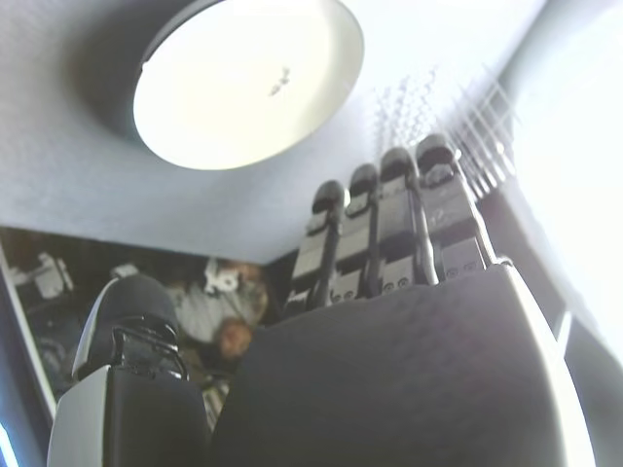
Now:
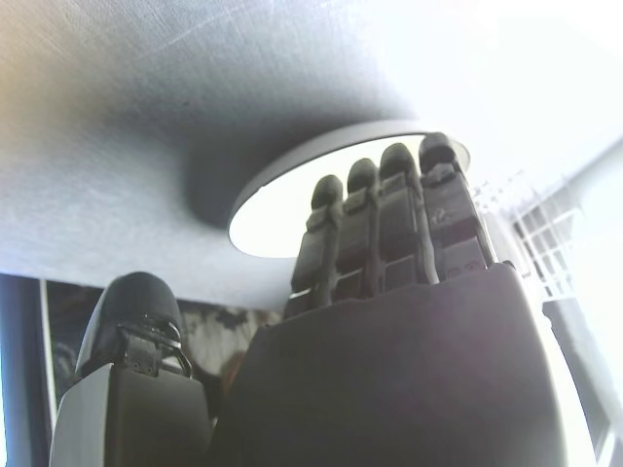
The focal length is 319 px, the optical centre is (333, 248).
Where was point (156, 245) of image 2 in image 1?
[82, 174]
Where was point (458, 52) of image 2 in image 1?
out of view
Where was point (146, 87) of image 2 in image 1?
out of view
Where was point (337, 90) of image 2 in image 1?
out of view
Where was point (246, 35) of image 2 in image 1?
out of view
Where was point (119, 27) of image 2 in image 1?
out of view
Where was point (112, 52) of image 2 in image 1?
out of view
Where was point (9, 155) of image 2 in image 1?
out of view
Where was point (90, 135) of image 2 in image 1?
out of view
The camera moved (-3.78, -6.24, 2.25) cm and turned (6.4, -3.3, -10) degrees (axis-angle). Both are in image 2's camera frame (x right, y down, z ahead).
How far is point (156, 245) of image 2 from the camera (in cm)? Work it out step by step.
Match in image 1: (82, 174)
Lens distortion: small
With the camera's turn undone = (82, 174) rotated by (-6.4, 3.3, 10) degrees = (129, 175)
Disparity in y = 175 − 245 = -70 px
Pixels from centre = 175 − 248 = -73 px
Depth = (focal length × move down − pixels from centre × move ahead) / disparity = (319 × (-6.24) − (-73) × 2.25) / (-70) = (-1990.56 − (-164.25)) / (-70) = -1826.31 / (-70) = 26.1 cm
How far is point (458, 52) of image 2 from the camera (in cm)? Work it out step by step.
Match in image 1: out of view, so can't triangulate
Estimated depth ≈ 16.1 cm
